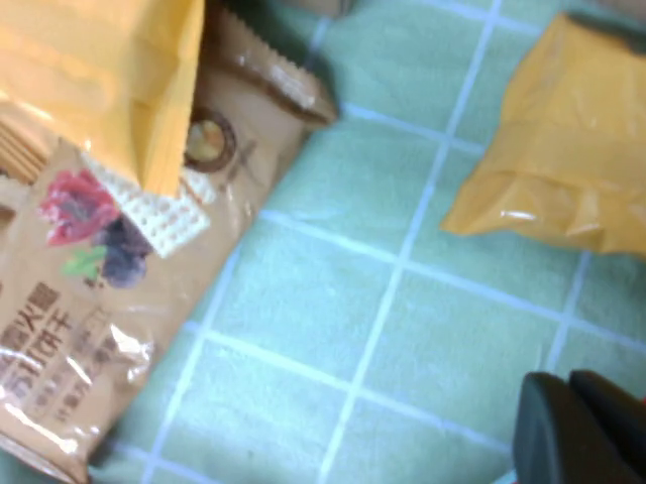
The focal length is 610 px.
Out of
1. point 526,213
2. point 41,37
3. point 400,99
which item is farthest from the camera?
point 400,99

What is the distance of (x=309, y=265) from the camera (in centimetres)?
18.5

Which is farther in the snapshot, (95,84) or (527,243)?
(527,243)

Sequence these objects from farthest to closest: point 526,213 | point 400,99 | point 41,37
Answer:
point 400,99, point 526,213, point 41,37

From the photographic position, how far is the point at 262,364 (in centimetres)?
18.2

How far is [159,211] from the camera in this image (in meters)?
0.170

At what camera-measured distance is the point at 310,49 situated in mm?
194

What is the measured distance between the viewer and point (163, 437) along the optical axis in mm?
181

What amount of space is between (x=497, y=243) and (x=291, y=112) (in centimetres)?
7.2

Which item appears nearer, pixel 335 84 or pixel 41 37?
pixel 41 37

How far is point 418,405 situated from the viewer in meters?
0.178

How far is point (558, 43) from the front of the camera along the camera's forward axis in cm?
17.3

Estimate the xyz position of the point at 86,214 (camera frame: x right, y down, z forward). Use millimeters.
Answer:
(-63, -11, 167)

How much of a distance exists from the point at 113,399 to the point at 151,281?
33mm

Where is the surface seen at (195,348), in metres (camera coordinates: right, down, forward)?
(-0.038, 0.028, 0.184)

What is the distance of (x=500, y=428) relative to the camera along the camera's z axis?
0.175m

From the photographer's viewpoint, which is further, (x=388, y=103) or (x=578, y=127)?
(x=388, y=103)

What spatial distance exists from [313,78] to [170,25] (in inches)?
1.81

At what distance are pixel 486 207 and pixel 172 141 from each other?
3.48 inches

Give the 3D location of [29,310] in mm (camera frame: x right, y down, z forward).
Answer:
(-77, 15, 164)

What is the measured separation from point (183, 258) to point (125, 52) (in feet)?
0.182

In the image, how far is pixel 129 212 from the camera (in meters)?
0.169

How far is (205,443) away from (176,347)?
0.029 m
